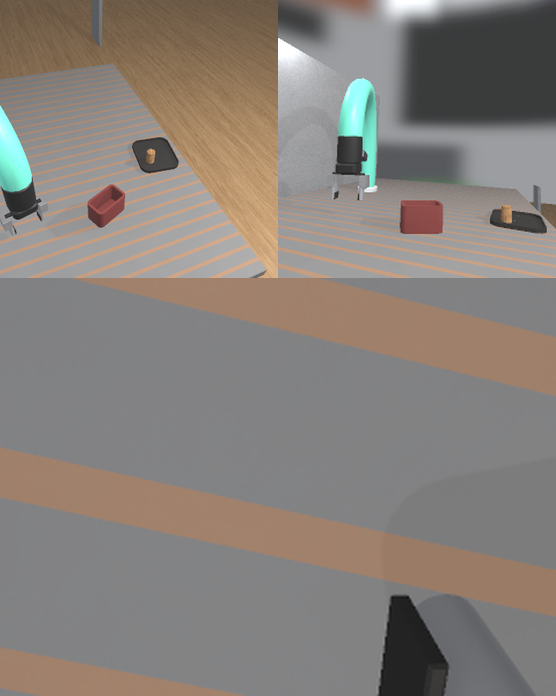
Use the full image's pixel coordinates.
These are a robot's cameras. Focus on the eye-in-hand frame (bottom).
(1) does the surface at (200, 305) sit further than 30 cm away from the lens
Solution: No.
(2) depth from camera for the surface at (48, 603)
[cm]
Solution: 16.6 cm.
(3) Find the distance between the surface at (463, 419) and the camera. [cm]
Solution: 16.7 cm.
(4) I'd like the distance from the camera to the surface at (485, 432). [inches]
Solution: 6.6 in.
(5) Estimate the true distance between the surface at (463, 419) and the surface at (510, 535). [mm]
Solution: 26 mm.
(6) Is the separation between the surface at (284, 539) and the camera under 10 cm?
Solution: No.
